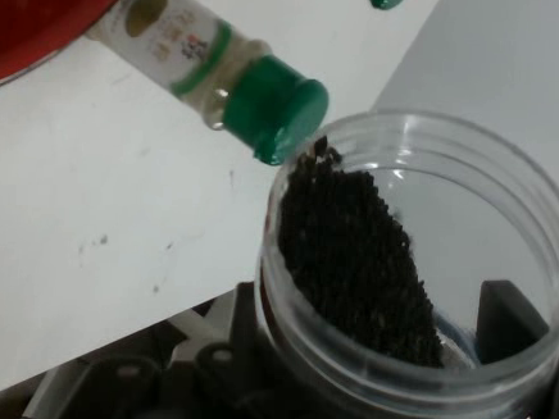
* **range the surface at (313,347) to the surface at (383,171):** 62 millimetres
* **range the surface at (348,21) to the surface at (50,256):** 293 millimetres
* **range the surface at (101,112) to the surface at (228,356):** 249 millimetres
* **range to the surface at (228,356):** 143 millimetres
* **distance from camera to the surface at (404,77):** 1166 millimetres
